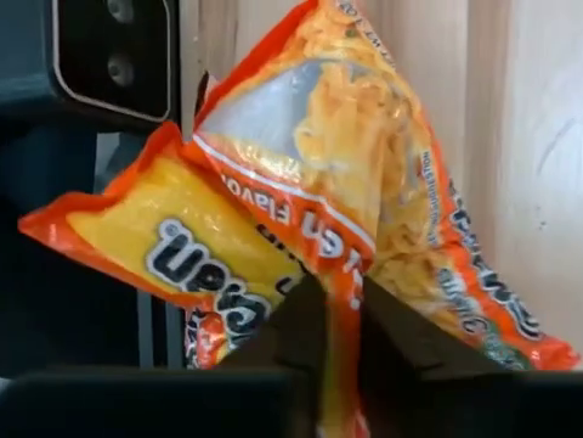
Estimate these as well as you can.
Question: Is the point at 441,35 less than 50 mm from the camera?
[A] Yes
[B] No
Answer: [B] No

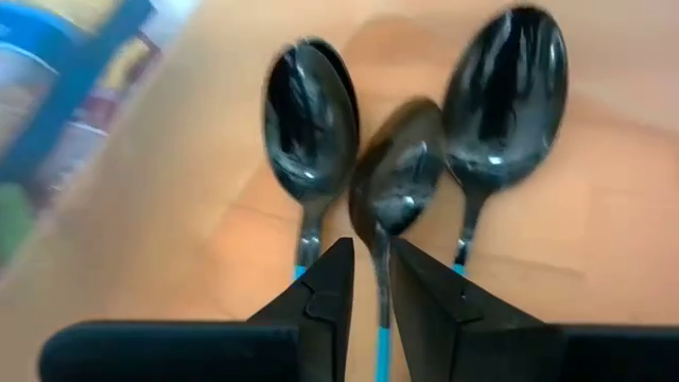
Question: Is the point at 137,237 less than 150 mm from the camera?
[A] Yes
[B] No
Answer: [B] No

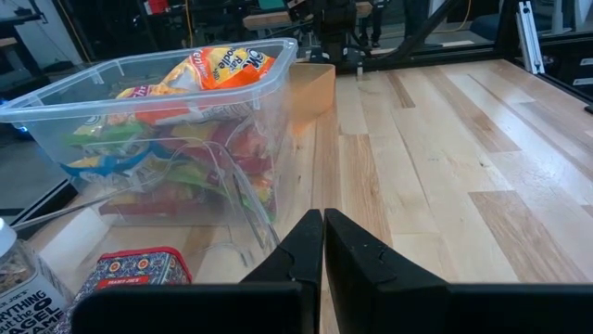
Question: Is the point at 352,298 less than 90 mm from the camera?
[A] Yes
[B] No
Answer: [A] Yes

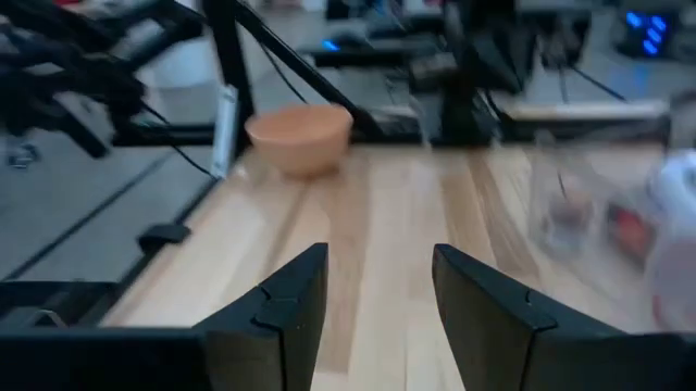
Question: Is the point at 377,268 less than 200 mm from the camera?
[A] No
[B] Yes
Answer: [A] No

